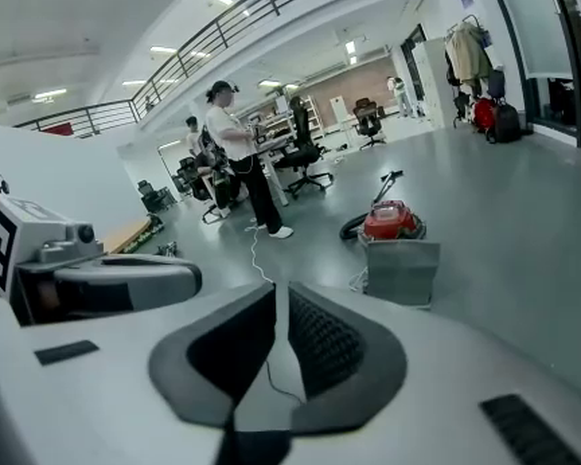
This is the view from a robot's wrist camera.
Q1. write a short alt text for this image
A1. a gripper's view of an open office with people, desk chairs and a red machine on the grey floor.

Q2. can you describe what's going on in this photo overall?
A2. it's a tilted wide-angle view of a large indoor workspace with a grey floor, desks, office chairs and a railing along an upper level. a few people are around, including one standing in a white top and dark trousers, and a red machine sits on the floor. a gripper with dark textured pads fills the bottom of the view, and clothes hang on a rack over to the right.

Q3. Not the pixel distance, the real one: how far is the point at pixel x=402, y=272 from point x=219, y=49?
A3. 517cm

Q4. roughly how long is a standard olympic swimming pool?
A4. an olympic swimming pool is 50 metres long.

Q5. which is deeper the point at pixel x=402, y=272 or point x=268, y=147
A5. point x=268, y=147

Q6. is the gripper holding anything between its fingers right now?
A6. no, nothing's gripped

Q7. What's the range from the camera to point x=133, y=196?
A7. 357cm

